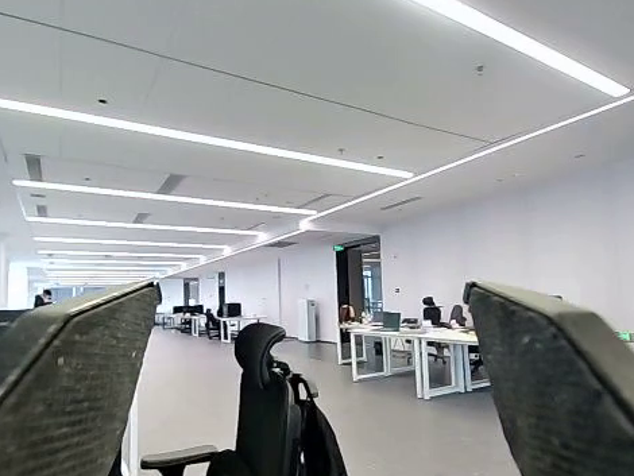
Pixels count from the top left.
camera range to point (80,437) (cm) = 6.7
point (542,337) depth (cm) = 6.7
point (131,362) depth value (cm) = 8.5
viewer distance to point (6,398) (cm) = 5.4
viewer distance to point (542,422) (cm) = 6.6
